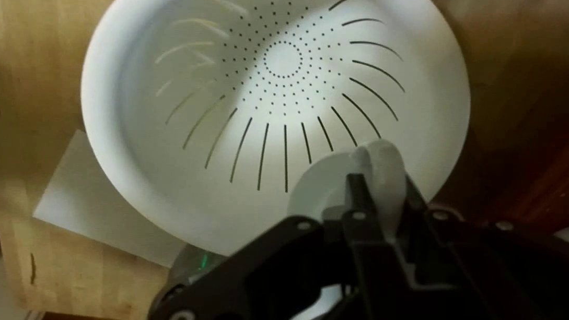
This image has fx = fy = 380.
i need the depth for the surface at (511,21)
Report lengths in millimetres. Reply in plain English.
From the viewpoint of this photo, the surface at (511,21) is 374 millimeters away.
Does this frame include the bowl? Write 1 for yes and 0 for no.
1
